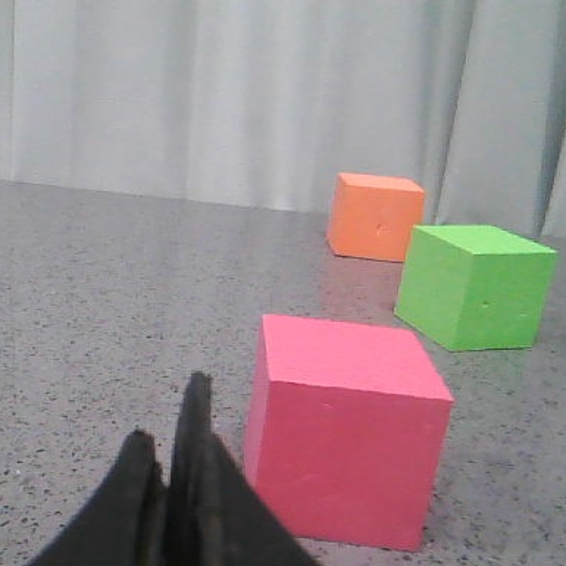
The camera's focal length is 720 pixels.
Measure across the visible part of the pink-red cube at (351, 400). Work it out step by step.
Physical span ≈ 8.3 cm
Edge pixels: (331, 539), (362, 324)
Apparent span = √((362 - 331)² + (539 - 324)²) = 217 px
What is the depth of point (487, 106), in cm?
69.8
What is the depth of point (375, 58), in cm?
69.8
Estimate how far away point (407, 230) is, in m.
0.591
